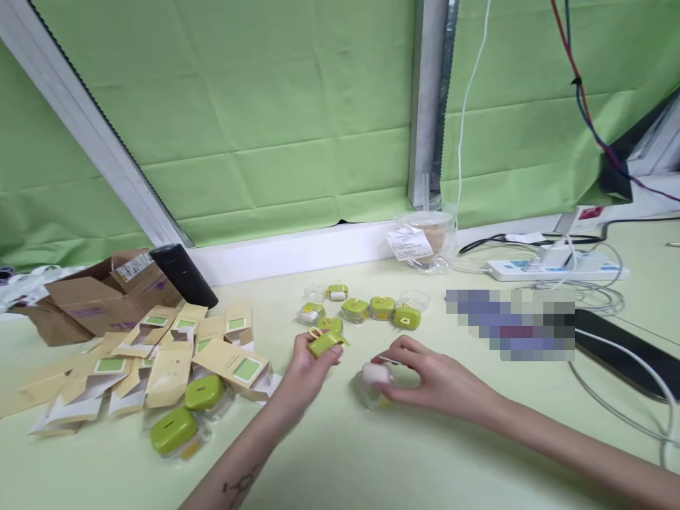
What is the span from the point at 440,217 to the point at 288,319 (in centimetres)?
45.2

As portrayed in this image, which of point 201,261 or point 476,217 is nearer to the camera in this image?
point 201,261

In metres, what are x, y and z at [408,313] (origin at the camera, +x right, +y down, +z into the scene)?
(0.118, 0.138, 0.423)

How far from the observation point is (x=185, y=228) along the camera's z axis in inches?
24.51

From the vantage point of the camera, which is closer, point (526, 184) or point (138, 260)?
point (138, 260)

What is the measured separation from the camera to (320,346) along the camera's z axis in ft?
0.92

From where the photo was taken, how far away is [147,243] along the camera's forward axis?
2.038 ft

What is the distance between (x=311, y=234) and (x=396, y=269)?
0.842 ft

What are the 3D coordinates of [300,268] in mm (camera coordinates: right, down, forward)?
(-116, 51, 647)

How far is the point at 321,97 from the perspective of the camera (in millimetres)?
502

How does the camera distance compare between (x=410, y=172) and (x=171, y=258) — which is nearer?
(x=171, y=258)

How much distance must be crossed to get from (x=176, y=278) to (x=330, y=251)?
15.07 inches

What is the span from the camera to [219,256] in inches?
22.85

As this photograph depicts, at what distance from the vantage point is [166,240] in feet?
1.92

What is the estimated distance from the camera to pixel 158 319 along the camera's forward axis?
1.305 ft

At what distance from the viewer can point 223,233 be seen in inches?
26.14

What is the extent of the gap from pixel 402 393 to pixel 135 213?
747mm

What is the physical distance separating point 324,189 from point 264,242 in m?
0.27

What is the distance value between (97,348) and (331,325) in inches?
15.91

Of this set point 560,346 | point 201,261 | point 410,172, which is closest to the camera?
point 560,346

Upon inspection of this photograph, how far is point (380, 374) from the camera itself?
0.956ft

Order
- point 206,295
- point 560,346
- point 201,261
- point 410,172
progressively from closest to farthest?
1. point 560,346
2. point 206,295
3. point 201,261
4. point 410,172

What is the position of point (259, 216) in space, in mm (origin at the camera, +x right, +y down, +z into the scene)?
(-245, -153, 655)
